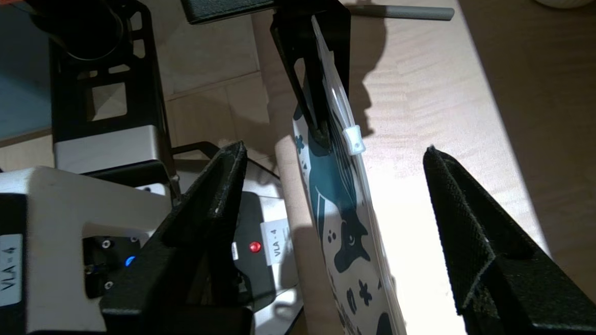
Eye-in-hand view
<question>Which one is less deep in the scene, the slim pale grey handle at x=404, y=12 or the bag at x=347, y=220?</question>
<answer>The bag.</answer>
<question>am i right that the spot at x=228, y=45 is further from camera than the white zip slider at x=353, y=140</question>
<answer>Yes.</answer>
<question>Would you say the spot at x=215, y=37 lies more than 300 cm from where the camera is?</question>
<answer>No.</answer>
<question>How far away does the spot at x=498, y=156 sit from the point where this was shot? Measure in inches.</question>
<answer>11.3 in.</answer>
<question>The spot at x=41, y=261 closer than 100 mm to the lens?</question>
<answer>No.</answer>
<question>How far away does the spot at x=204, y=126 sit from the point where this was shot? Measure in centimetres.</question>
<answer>118.0 cm.</answer>
